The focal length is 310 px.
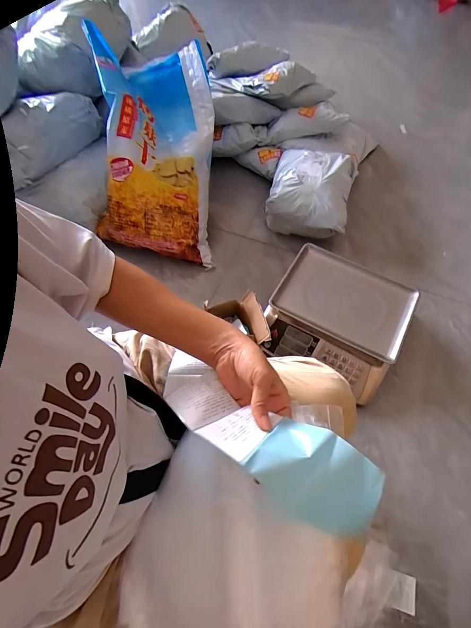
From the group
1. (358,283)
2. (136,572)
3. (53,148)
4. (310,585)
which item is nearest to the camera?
(310,585)

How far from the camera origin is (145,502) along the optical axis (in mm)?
382

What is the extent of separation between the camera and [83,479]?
0.269 meters

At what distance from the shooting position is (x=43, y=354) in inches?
9.55

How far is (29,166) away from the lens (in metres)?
0.907

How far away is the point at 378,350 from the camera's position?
746 millimetres

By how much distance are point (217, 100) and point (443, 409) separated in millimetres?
1234

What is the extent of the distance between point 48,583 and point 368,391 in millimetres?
718

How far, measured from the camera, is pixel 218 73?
1167 mm

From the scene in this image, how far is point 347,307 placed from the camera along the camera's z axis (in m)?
0.808

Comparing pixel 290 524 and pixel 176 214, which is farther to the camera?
pixel 176 214

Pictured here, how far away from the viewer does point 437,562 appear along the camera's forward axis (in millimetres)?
631

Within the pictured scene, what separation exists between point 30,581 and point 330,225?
93.3 centimetres

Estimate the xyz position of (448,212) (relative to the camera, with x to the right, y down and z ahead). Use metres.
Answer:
(0.729, -0.345, 1.062)

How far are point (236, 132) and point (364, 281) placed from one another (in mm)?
756

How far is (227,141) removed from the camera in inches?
45.89

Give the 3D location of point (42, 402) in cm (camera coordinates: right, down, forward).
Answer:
(-14.4, 6.6, 23.2)

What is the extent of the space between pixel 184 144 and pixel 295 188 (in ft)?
1.178

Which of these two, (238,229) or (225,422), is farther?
(238,229)

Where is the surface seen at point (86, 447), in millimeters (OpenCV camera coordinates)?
(-130, 116, 271)

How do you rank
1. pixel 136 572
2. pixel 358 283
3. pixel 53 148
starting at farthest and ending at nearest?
1. pixel 53 148
2. pixel 358 283
3. pixel 136 572

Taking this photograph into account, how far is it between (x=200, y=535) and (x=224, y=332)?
23.5cm

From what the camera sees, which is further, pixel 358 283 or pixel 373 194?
pixel 373 194
